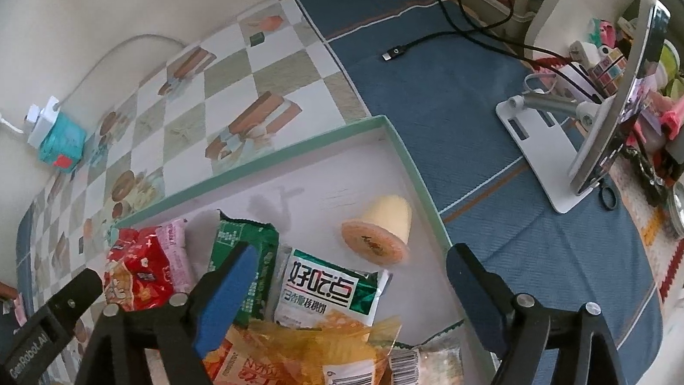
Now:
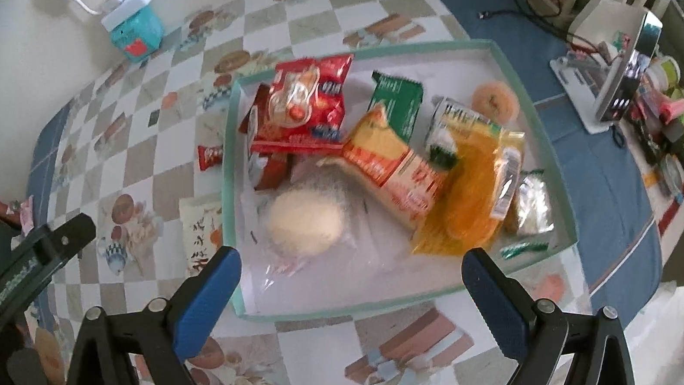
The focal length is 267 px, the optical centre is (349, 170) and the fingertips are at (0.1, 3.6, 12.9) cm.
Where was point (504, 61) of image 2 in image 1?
[402, 146]
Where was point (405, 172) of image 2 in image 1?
[230, 373]
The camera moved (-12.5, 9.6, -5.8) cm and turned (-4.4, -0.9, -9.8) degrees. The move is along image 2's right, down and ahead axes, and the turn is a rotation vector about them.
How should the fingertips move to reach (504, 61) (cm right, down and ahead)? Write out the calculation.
In image 1: (402, 146)
Lens distortion: too large to triangulate
Depth by eye ≈ 23.4 cm
Right of the camera ≈ 16.7 cm
Down from the camera ≈ -11.7 cm
Offset = (right, down, depth) - fingertips = (16.7, -11.7, 23.4) - (0.1, 3.6, 12.9) = (16.6, -15.3, 10.5) cm
Between the fingers? no
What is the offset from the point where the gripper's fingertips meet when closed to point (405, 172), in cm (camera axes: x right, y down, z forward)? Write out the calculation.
In image 1: (230, 373)
Lens distortion: too large to triangulate
Depth by eye ≈ 17.9 cm
Right of the camera = (x - centre x) × depth / focal length = (405 - 349) × 17.9 / 267 = 3.8 cm
Down from the camera = (y - centre y) × depth / focal length = (172 - 170) × 17.9 / 267 = 0.1 cm
Offset = (right, down, depth) - fingertips = (3.8, 0.1, 17.9) - (0.1, 3.6, 12.9) = (3.7, -3.5, 5.0) cm
Between the fingers? no
